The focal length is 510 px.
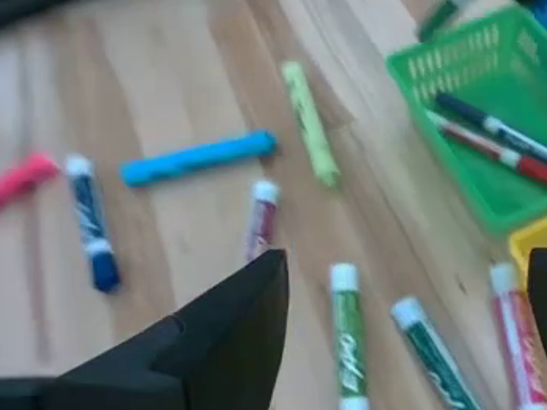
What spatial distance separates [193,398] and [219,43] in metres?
0.458

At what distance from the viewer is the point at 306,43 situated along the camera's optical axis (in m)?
0.458

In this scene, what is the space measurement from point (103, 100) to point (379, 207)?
0.277 metres

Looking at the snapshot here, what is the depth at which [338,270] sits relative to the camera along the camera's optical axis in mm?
331

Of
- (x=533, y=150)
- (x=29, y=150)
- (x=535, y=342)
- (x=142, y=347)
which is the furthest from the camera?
(x=29, y=150)

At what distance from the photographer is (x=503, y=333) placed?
290 millimetres

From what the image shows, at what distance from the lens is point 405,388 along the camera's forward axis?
0.301 metres

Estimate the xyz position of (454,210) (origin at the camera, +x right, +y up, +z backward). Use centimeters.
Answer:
(12.7, -0.4, -34.4)

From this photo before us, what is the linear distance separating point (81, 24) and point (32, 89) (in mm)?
87

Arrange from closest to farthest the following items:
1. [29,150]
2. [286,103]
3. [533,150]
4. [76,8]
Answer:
[533,150], [286,103], [29,150], [76,8]

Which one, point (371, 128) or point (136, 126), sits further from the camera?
point (136, 126)

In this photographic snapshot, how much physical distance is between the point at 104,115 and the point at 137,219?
4.69 inches

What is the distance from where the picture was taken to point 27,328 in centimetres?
39.3

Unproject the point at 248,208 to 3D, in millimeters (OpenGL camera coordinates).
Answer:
(-17, -3, -391)

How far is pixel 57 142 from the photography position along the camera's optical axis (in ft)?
1.560

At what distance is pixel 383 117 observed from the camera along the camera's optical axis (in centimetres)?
39.7

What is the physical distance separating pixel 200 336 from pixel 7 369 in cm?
36.4

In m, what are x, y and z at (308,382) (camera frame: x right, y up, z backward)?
(0.022, -0.108, -0.319)

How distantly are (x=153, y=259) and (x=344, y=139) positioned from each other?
0.167 meters

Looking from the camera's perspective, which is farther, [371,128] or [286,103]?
[286,103]

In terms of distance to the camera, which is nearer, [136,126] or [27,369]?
[27,369]

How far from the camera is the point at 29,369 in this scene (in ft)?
1.239

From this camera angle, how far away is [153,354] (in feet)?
0.223
